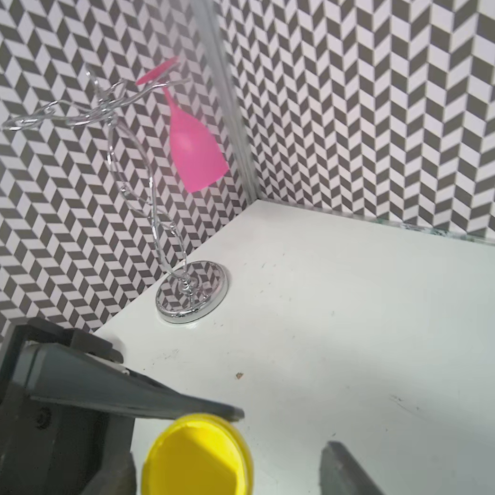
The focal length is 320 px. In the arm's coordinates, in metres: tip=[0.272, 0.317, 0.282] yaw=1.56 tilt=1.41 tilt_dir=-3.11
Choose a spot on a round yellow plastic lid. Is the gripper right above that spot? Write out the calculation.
Round yellow plastic lid: pixel (197, 481)
Spot straight below the gripper: (222, 464)
Gap right in the image ~ -0.008 m
Gap up in the image ~ -0.004 m
Image right, in the arm's axes = (cos(yaw), sin(yaw)) = (cos(1.56), sin(1.56)) = (0.011, 1.000)
Image up, in the arm's axes = (-sin(yaw), cos(yaw)) = (-1.000, 0.011)
Move = gap right * image right + gap up * image up = -0.008 * (0.011, 1.000) + (-0.004) * (-1.000, 0.011) = (0.004, -0.008) m
Target = tip + move = (0.272, 0.317) + (0.004, -0.008) = (0.276, 0.309) m
Distance to move = sqrt(0.004**2 + (-0.008)**2) = 0.009 m
Lined up (within 0.02 m)? 0.009 < 0.02, so yes
